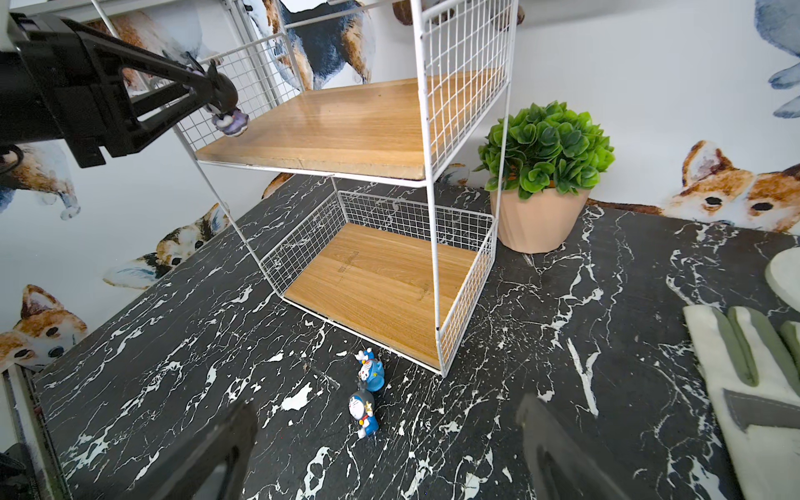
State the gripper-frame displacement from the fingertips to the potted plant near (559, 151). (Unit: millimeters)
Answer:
right: 189; up: 43; forward: 266
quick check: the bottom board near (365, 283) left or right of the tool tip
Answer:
left
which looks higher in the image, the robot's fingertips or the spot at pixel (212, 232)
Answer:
the spot at pixel (212, 232)
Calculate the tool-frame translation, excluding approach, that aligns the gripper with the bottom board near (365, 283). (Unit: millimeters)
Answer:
left: 41; down: 153
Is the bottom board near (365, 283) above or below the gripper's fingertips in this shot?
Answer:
above
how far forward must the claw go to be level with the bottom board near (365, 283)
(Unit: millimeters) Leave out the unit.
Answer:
318
